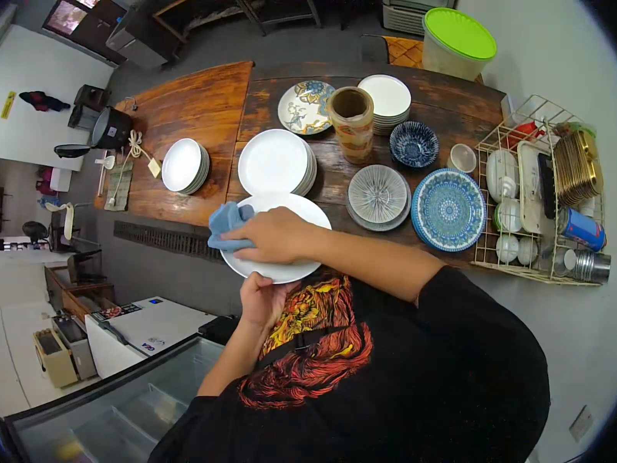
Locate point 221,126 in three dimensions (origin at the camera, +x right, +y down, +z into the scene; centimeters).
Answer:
(-35.7, -43.8, 87.2)

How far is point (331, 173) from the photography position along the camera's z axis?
79.0 cm

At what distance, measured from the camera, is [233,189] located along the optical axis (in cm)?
85.8

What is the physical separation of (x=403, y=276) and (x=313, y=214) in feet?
0.711

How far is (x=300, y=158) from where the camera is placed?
0.648 metres

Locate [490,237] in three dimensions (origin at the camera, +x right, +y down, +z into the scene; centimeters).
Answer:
(64.1, 2.3, 65.7)

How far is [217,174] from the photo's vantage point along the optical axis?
87.7cm

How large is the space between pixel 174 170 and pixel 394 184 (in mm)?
798

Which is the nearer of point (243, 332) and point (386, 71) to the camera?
point (243, 332)

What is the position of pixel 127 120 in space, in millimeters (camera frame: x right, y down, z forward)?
(-1057, -655, 981)

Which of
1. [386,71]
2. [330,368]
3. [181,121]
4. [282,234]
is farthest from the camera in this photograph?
[181,121]

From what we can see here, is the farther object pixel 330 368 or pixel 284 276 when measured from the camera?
pixel 284 276

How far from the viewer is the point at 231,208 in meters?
0.434

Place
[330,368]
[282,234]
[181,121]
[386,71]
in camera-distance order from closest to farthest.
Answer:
[330,368] → [282,234] → [386,71] → [181,121]

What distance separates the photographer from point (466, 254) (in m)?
0.639

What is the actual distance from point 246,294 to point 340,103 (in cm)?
41.9

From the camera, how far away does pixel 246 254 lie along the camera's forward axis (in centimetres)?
38.3

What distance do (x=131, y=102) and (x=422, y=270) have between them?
174.4 centimetres

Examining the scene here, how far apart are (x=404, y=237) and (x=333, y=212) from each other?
0.814 ft

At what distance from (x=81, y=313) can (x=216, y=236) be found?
2.258 metres

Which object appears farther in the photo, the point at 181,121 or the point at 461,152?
the point at 181,121

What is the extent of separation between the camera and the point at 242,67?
0.854 metres

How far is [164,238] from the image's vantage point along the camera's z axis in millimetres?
1800
